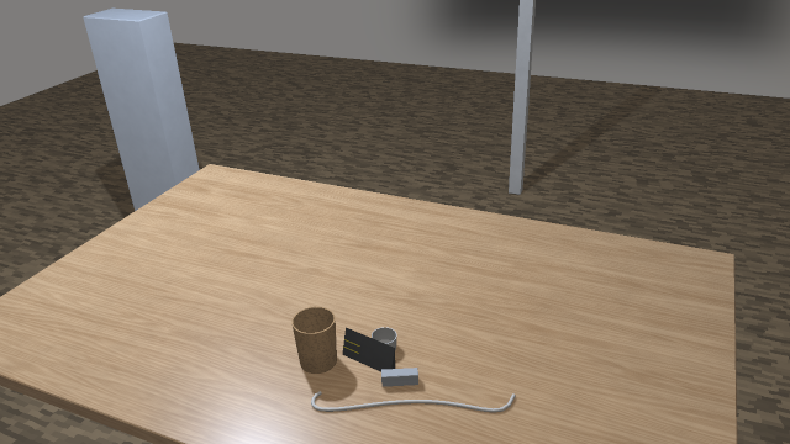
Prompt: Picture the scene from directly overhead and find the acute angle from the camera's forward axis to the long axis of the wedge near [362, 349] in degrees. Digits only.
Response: 55

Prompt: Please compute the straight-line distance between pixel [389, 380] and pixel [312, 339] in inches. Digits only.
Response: 5.5

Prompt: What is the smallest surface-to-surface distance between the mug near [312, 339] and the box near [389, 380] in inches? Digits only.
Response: 3.4

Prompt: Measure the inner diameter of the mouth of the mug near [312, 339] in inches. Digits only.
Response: 2.6

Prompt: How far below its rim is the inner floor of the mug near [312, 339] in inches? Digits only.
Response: 3.2

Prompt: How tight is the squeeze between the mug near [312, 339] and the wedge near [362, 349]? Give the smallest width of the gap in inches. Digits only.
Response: 0.4

